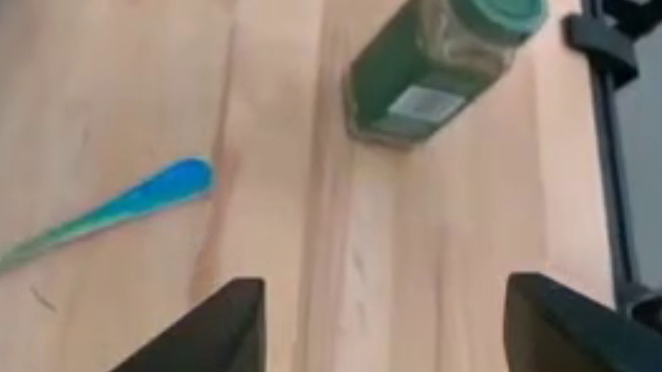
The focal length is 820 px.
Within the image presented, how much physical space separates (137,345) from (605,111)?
32.8 cm

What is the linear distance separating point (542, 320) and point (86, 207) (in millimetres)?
263

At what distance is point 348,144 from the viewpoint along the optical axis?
0.402 metres

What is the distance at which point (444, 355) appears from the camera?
0.374 m

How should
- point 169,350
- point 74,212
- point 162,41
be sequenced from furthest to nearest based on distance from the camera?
point 162,41 → point 74,212 → point 169,350

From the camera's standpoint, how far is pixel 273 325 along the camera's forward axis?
342 mm

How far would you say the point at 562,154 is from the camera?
1.540ft

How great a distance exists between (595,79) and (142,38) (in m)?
0.290

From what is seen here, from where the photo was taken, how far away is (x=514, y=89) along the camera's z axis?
0.475 metres

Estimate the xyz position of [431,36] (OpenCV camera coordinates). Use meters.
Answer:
(0.042, -0.064, 0.345)

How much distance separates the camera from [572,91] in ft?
1.640

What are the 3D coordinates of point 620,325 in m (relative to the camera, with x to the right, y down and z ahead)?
(0.031, 0.015, 0.088)

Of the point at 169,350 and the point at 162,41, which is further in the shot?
the point at 162,41

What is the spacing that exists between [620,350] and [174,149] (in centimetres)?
29.3

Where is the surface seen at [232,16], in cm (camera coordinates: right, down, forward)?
(-4.9, -8.5, 40.2)

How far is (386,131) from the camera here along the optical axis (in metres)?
0.397

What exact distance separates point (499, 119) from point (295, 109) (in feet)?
0.417

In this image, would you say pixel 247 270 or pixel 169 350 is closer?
pixel 169 350

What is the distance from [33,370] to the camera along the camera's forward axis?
0.291 metres

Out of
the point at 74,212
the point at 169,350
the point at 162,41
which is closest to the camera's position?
the point at 169,350

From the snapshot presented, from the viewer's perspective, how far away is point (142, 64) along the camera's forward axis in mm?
366

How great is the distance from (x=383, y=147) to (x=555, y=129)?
0.402 feet
